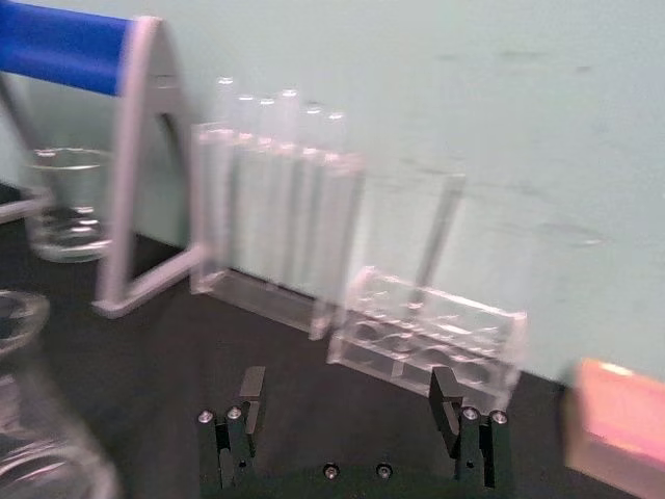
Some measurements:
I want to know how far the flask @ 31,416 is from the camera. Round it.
around 30cm

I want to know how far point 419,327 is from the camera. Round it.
around 43cm

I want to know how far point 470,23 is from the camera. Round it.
around 33cm

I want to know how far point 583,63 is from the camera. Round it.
around 31cm

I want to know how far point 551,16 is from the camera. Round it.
around 30cm

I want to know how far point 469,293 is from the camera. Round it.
around 41cm

